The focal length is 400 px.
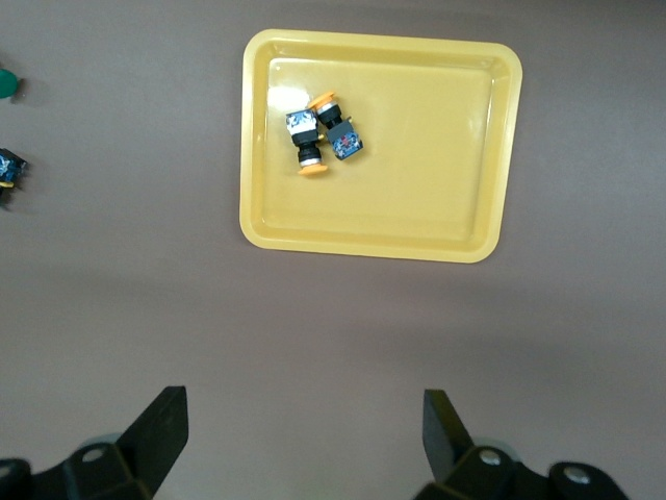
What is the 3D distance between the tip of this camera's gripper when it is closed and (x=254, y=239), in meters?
0.382

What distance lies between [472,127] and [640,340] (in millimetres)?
384

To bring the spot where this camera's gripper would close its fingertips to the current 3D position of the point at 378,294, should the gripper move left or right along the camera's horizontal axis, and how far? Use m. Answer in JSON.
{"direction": "right", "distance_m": 0.070}

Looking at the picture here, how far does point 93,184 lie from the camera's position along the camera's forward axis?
54.3 cm

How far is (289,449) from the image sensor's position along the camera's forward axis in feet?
2.016

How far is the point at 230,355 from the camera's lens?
1.925 ft

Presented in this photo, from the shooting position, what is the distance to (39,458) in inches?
24.90

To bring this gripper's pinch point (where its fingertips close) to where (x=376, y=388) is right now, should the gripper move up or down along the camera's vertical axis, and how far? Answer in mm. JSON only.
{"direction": "down", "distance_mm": 140}

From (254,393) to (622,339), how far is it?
0.535 m

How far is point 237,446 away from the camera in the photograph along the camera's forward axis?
2.023 feet

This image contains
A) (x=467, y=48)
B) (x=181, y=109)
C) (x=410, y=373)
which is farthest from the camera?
(x=410, y=373)

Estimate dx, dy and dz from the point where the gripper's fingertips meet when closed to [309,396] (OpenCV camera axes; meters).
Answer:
(-0.028, 0.154, 0.432)

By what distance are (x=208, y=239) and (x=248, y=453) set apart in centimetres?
33.8

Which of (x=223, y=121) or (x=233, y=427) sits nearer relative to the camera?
(x=223, y=121)

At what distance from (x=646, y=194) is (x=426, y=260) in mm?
299

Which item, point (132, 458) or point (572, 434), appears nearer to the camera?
point (132, 458)

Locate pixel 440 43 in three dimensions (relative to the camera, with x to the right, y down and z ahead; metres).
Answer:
(0.125, -0.247, 0.474)

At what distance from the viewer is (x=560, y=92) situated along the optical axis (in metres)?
0.501

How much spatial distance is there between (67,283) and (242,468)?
0.382m

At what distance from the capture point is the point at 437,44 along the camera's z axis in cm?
47.4

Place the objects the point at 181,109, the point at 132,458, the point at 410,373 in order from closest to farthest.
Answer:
the point at 132,458 < the point at 181,109 < the point at 410,373

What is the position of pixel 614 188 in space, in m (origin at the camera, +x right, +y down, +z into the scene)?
(0.365, -0.083, 0.522)

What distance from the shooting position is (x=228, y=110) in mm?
520

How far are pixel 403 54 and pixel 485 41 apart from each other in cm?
10.5

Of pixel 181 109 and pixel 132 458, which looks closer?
pixel 132 458

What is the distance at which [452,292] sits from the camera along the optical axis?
55.7 cm

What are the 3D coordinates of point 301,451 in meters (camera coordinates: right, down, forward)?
(-0.053, 0.307, 0.615)
